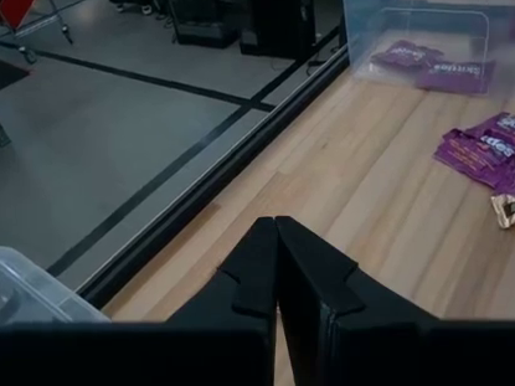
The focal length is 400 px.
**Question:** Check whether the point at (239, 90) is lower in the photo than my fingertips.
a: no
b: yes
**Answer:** a: no

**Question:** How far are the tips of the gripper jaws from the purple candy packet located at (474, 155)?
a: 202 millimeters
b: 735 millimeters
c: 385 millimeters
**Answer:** c: 385 millimeters

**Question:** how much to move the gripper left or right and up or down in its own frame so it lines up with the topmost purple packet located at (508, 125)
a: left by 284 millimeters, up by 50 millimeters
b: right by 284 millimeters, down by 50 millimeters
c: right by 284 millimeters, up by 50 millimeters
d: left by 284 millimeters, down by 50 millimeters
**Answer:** b: right by 284 millimeters, down by 50 millimeters

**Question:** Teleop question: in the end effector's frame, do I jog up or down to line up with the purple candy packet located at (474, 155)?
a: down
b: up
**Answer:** a: down

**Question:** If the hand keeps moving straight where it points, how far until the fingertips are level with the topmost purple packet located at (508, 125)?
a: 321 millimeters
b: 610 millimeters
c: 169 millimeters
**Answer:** a: 321 millimeters

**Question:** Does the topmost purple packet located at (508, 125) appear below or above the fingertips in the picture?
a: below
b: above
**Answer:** b: above

